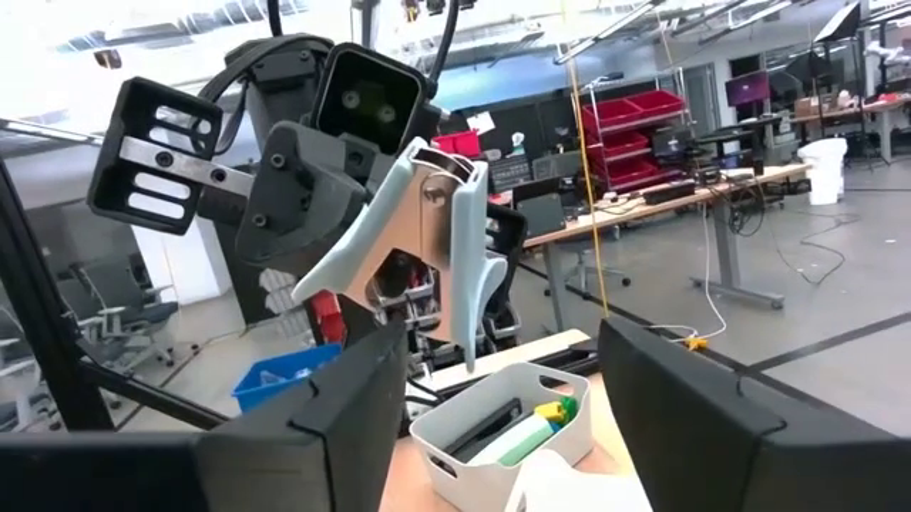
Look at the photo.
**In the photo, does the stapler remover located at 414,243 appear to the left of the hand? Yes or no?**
Yes.

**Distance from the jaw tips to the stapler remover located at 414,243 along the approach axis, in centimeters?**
Roughly 1.3 cm.

